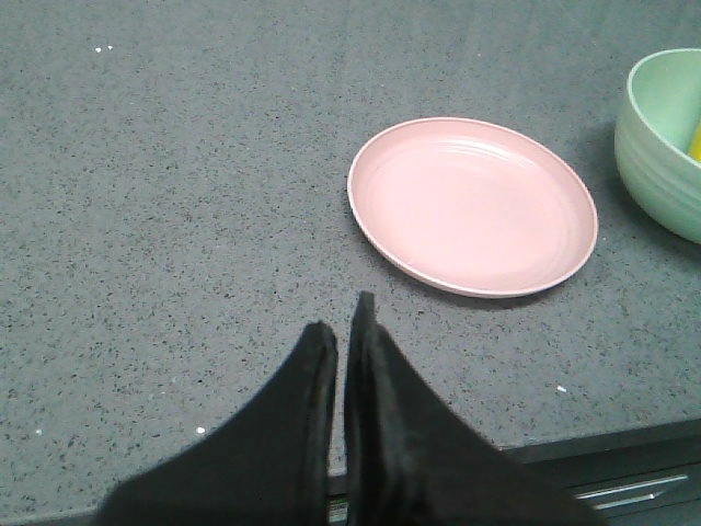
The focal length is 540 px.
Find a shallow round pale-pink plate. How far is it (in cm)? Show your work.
Position in the image: (463, 202)
Edges: (349, 172), (593, 242)
Size in the image = √((593 − 349)² + (242 − 172)²) = 254 px
True size ≈ 19.2 cm
Depth = focal length × true size / size in the image = 540 × 19.2 / 254 = 40.8 cm
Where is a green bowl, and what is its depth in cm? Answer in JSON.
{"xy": [661, 112], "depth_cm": 49.2}
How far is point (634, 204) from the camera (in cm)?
47.4
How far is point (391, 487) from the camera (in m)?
0.070
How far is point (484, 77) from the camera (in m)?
0.594
